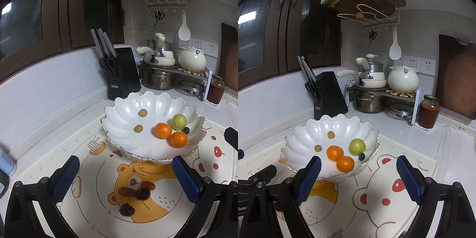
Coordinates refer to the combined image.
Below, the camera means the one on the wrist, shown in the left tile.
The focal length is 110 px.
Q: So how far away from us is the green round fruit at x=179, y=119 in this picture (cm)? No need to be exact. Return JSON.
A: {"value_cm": 29}
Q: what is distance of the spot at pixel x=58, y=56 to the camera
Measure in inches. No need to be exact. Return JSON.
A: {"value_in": 12}
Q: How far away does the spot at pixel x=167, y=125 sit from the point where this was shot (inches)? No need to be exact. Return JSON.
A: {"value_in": 11}
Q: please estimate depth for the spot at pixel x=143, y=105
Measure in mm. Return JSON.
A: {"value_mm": 391}
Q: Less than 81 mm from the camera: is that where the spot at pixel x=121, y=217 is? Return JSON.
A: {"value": false}
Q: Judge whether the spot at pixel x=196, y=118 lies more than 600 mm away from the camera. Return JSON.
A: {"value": false}
